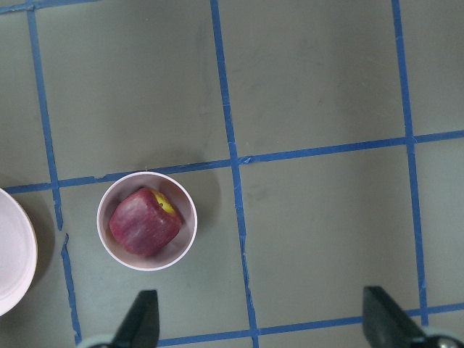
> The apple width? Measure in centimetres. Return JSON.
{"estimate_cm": 7.7}
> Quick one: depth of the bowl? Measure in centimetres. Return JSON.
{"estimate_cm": 43.4}
